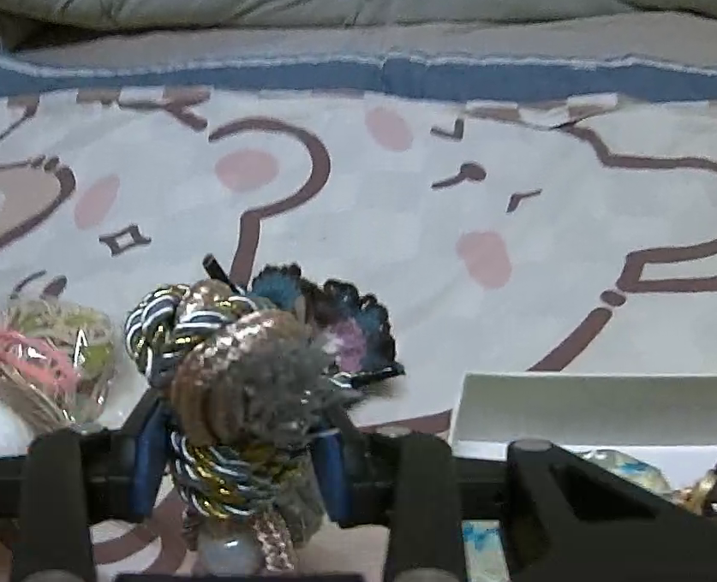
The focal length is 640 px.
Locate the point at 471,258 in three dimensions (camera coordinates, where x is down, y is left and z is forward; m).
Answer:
(-0.018, -0.065, 0.361)

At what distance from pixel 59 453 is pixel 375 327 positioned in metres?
0.213

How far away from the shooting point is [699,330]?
1.019 ft

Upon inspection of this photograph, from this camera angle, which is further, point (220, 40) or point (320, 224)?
point (220, 40)

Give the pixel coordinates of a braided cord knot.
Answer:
[231,406]

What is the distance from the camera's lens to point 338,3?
23.43 inches

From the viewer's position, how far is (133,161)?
0.431 meters

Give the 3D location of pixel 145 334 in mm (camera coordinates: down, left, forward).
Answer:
(9, 45, 129)

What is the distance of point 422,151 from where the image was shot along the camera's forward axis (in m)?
0.425

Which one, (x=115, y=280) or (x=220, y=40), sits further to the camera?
(x=220, y=40)

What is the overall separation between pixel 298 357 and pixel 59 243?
1.081 ft

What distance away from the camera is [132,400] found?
1.001ft

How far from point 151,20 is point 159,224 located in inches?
13.65

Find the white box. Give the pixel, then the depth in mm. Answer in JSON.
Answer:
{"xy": [660, 396], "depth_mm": 249}

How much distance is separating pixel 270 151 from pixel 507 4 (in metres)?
0.321

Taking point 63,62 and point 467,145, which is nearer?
point 467,145

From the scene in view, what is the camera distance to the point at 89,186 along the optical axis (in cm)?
42.0

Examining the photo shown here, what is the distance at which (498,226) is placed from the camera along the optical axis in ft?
1.237

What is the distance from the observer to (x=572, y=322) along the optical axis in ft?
1.066
